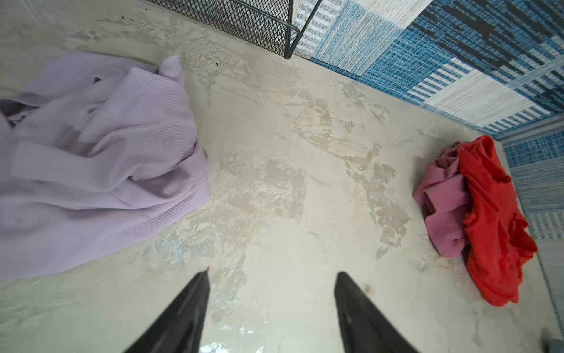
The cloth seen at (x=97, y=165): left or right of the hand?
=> I'd say left.
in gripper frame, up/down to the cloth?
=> I'd say 0.8 cm up.
